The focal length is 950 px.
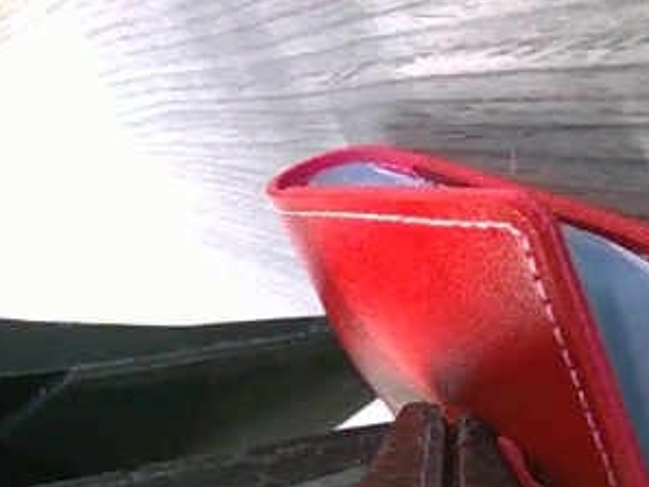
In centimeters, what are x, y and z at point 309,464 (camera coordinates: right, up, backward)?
(-0.2, -3.4, -14.4)

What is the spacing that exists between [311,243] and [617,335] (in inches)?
2.56

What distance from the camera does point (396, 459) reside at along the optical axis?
11.2cm

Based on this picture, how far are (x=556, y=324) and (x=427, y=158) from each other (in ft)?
0.126

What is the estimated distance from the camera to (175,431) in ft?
0.579

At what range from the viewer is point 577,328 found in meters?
0.092

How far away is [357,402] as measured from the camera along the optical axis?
184mm

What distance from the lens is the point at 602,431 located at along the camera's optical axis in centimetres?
9.4

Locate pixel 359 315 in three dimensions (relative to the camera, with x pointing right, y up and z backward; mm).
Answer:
(6, -11, -148)

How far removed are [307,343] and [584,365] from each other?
0.083m

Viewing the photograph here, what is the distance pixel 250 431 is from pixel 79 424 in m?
0.031

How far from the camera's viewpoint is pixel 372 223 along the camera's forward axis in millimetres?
123

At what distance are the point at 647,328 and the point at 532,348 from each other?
1.5cm

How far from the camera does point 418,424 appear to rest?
0.417 feet

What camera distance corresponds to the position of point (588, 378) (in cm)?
9.3

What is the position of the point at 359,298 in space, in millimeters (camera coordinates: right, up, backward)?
(6, -8, -143)

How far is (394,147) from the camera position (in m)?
0.130
